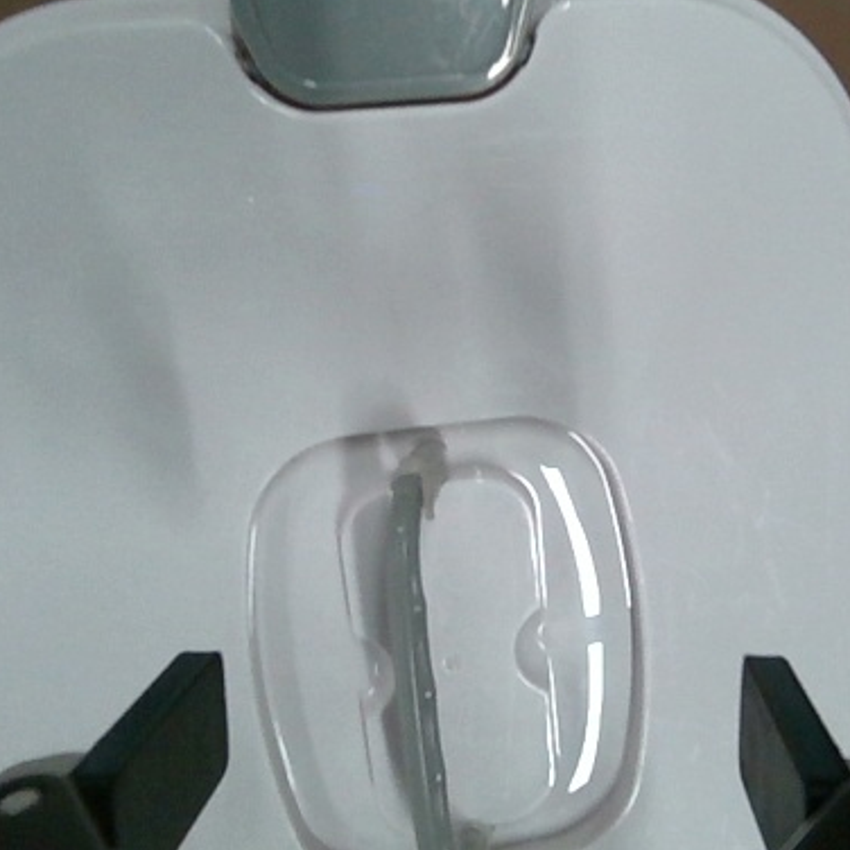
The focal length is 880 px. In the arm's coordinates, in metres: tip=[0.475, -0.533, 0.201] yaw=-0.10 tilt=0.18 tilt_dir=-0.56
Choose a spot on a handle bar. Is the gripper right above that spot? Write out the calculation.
Handle bar: at (414, 658)
Going straight down, the gripper lands at: (461, 586)
Offset right in the picture ≈ -0.012 m
Offset up in the picture ≈ -0.017 m
Picture right, in the arm's axes = (cos(yaw), sin(yaw)) = (cos(-0.10), sin(-0.10)) = (0.995, -0.100)
Picture up, in the arm's axes = (-sin(yaw), cos(yaw)) = (0.100, 0.995)
Move = offset right * picture right + offset up * picture up = -0.012 * (0.995, -0.100) + (-0.017) * (0.100, 0.995) = (-0.014, -0.016) m
Goal = tip + move = (0.475, -0.533) + (-0.014, -0.016) = (0.461, -0.549) m
Length of the move = sqrt((-0.014)^2 + (-0.016)^2) = 0.021 m
Lined up (within 0.02 m)? 0.021 >= 0.02, so no
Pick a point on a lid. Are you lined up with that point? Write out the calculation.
Lid: at (376, 272)
Going straight down, the gripper lands at: (461, 586)
Offset right in the picture ≈ -0.017 m
Offset up in the picture ≈ 0.079 m
Picture right, in the arm's axes = (cos(yaw), sin(yaw)) = (cos(-0.10), sin(-0.10)) = (0.995, -0.100)
Picture up, in the arm's axes = (-sin(yaw), cos(yaw)) = (0.100, 0.995)
Move = offset right * picture right + offset up * picture up = -0.017 * (0.995, -0.100) + 0.079 * (0.100, 0.995) = (-0.009, 0.080) m
Goal = tip + move = (0.475, -0.533) + (-0.009, 0.080) = (0.466, -0.453) m
Length of the move = sqrt((-0.009)^2 + 0.080^2) = 0.081 m
Lined up (within 0.02 m)? 0.081 >= 0.02, so no
